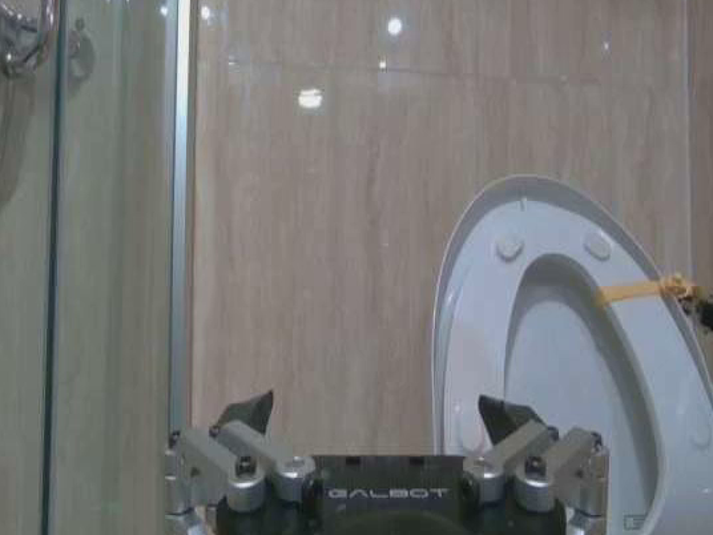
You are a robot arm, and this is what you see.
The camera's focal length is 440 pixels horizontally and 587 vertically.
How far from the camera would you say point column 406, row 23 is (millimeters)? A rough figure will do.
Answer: ~903mm
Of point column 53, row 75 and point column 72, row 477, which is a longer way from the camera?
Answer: point column 72, row 477
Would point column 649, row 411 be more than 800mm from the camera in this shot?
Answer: no
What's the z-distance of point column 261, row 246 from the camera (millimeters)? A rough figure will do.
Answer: ~815mm
